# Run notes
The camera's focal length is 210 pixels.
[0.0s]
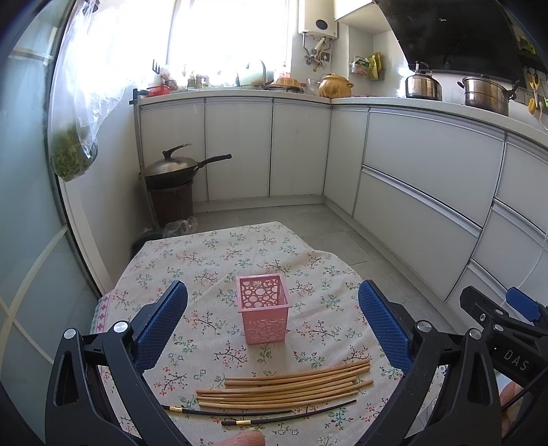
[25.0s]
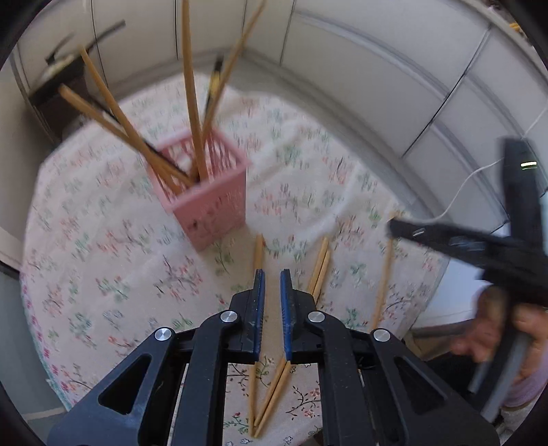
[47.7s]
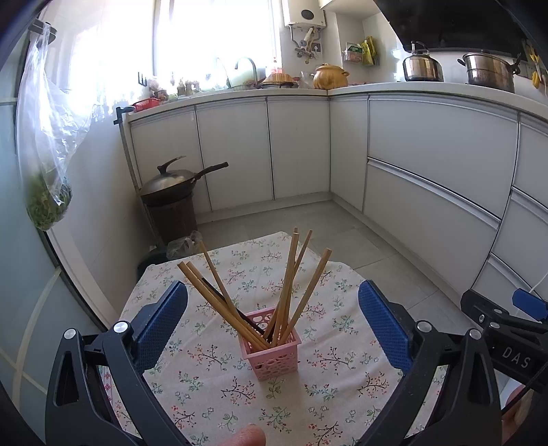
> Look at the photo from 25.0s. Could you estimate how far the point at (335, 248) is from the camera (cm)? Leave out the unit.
25.8
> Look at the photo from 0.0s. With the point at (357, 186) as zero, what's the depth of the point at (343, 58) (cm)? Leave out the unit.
19.2
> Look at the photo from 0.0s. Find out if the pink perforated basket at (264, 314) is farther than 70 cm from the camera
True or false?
false
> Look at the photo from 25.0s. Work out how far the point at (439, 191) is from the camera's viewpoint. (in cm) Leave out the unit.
57.8
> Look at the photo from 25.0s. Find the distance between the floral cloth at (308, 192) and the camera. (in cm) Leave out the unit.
28.7
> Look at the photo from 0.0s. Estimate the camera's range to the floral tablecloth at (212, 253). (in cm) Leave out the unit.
54.3
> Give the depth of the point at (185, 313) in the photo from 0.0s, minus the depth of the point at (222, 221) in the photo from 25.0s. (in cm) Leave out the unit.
15.5
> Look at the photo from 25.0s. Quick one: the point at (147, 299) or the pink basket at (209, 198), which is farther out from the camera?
point at (147, 299)
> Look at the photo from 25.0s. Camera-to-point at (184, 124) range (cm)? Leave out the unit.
30.3
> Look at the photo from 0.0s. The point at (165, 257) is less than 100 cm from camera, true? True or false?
true
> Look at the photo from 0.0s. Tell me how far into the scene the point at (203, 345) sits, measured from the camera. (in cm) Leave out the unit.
31.0
